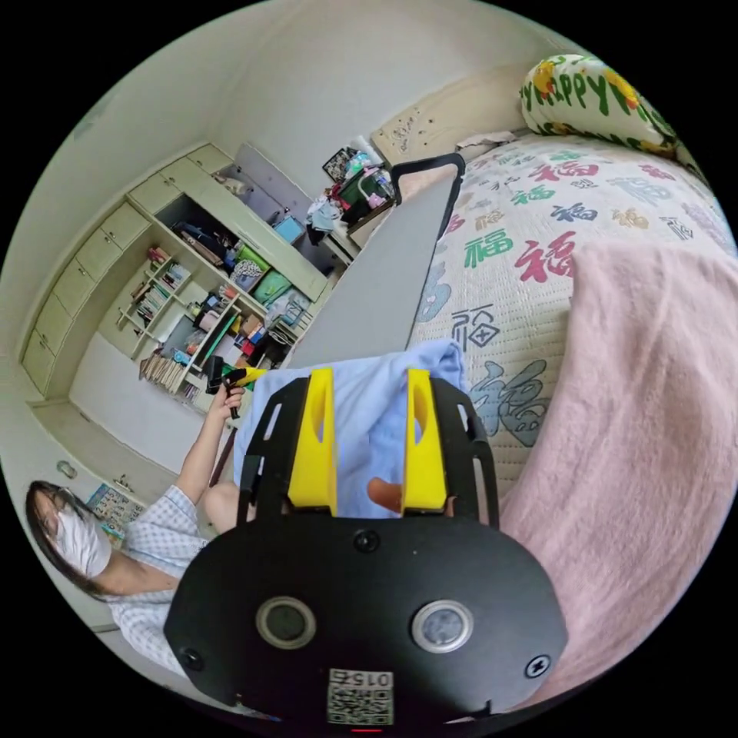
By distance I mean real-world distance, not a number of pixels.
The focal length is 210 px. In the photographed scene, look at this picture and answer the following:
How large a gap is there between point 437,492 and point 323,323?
68.8 cm

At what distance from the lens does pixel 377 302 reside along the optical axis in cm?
49.6

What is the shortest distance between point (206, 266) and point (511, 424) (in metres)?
2.988

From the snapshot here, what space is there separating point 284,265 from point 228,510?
9.263 feet

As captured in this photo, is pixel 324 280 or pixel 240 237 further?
pixel 324 280

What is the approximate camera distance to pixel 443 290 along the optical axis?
383 mm

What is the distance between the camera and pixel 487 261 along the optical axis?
33.6cm

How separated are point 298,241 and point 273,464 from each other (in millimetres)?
3540

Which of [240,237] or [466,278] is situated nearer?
[466,278]

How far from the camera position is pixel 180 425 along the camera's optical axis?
2.153 meters

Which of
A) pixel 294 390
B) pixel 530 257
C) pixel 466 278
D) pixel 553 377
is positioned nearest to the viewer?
pixel 294 390

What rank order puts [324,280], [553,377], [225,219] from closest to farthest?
[553,377], [225,219], [324,280]

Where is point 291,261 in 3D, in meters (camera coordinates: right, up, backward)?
(-1.060, 1.502, -2.598)

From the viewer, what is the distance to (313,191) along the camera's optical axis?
2197 millimetres

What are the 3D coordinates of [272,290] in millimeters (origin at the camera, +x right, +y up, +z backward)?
(-1258, 1065, -2512)

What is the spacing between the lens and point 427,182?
1154 mm

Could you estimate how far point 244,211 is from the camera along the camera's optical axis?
2.091 m

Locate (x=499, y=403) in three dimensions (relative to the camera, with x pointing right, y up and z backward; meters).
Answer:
(0.141, -0.033, -0.209)

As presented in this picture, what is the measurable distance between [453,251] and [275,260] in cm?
270.6

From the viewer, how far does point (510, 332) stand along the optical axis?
0.782 ft

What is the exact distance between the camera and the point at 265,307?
8.376 feet

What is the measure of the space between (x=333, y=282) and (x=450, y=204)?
2.624 m

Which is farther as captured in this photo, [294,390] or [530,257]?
[530,257]
